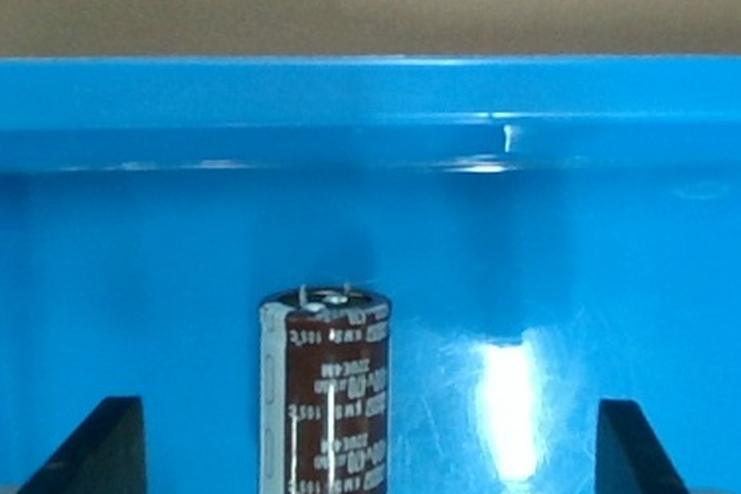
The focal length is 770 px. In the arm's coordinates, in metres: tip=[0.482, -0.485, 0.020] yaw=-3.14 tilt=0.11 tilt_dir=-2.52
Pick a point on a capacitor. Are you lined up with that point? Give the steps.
Capacitor: pixel (325, 404)
Where the gripper would land: (370, 438)
Gap right in the image ~ -0.010 m
Gap up in the image ~ 0.009 m
Image right, in the arm's axes = (cos(yaw), sin(yaw)) = (cos(-3.14), sin(-3.14)) = (-1.000, -0.002)
Image up, in the arm's axes = (-sin(yaw), cos(yaw)) = (0.002, -1.000)
Move = gap right * image right + gap up * image up = -0.010 * (-1.000, -0.002) + 0.009 * (0.002, -1.000) = (0.010, -0.009) m
Goal = tip + move = (0.482, -0.485) + (0.010, -0.009) = (0.492, -0.494) m
Distance to move = sqrt(0.010**2 + (-0.009)**2) = 0.013 m
Lined up (within 0.02 m)? 0.013 < 0.02, so yes
